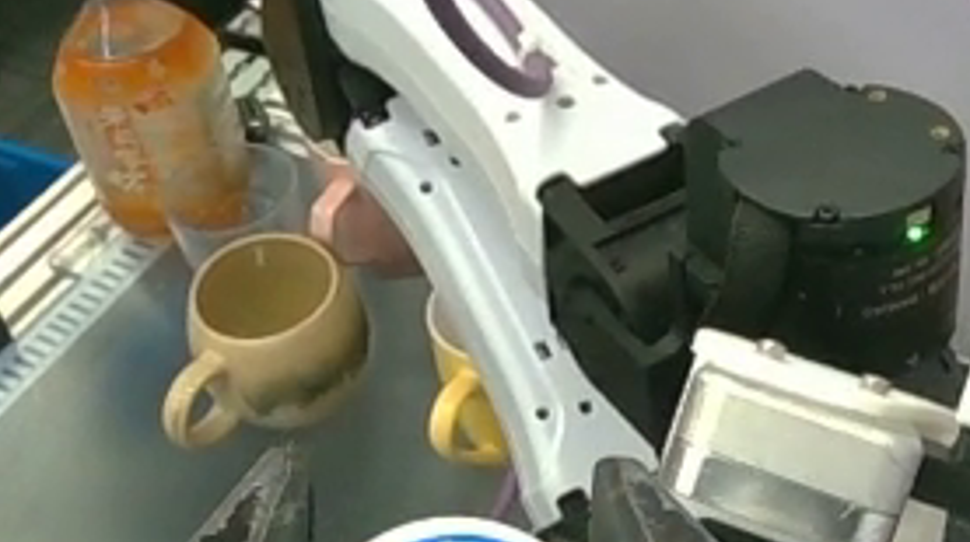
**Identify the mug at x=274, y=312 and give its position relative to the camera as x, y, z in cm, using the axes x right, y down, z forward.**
-11.9, 1.1, 80.0

